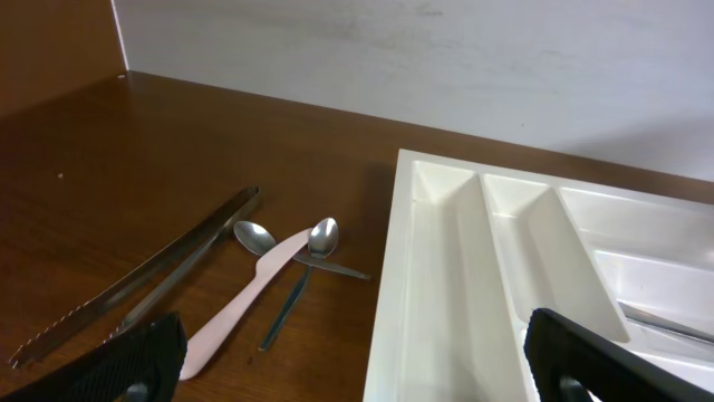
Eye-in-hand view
Question: Which horizontal direction in the image must a gripper holding the pink knife at (204,342) go to deliver it to the spoon at (324,235), left or right?
Answer: Right

Question: Would a block dropped immediately to the image-left of the spoon at (324,235) crowd the space between the spoon at (324,235) and the pink knife at (204,342)?
Answer: Yes

